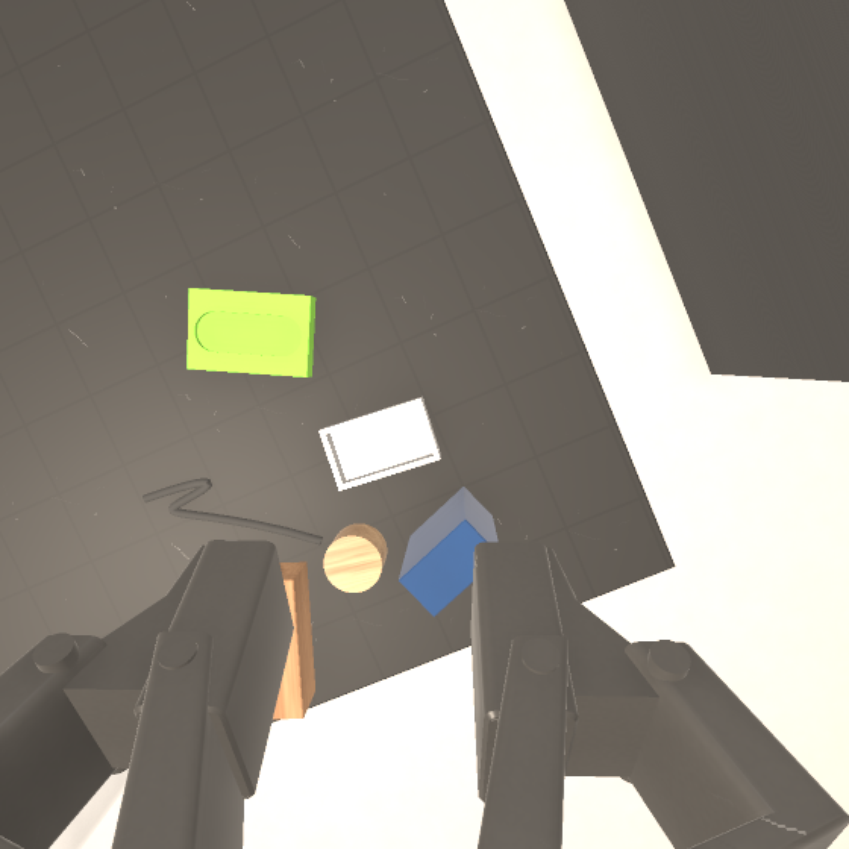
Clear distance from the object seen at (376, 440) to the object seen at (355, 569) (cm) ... 3.1
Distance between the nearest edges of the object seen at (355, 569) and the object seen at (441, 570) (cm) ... 2.0
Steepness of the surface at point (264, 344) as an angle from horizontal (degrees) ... 0
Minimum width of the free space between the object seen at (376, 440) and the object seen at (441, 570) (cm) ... 2.9
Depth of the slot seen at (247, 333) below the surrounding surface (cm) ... 0.4
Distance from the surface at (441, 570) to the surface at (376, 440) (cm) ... 12.5
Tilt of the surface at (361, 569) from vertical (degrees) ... 90
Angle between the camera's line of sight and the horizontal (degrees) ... 83
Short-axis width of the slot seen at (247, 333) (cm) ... 2.9
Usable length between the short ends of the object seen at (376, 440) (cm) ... 7.0
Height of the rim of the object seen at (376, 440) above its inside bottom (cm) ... 1.5
